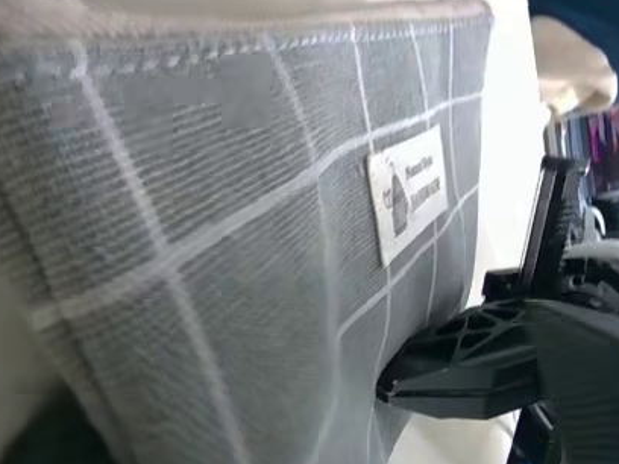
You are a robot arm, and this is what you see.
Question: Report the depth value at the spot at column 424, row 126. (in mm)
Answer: 146 mm

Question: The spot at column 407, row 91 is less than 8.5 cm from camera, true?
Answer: no

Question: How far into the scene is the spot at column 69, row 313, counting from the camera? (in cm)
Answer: 5.8 cm

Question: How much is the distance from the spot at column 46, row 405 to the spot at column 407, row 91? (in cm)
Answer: 9.8 cm

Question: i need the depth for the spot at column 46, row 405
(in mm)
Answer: 71 mm

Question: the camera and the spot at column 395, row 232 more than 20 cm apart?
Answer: no

